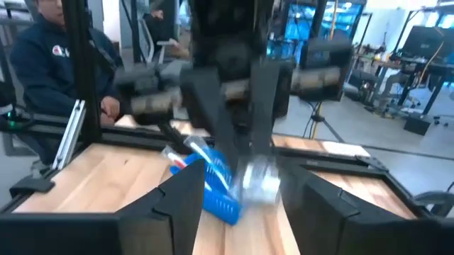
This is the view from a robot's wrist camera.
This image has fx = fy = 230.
What's the along-axis gap between the gripper tips and the blue bin located at (221, 205)? Give it in centimeters. A rough figure will do. Answer: 21 cm
What is the up/down distance the TCP must travel in the tool frame to align with the blue bin located at (221, 205)? Give it in centimeters. A rough figure will do. Answer: Down 19 cm
What direction, left or right, puts the gripper in line with the blue bin located at (221, 205)? Answer: Left
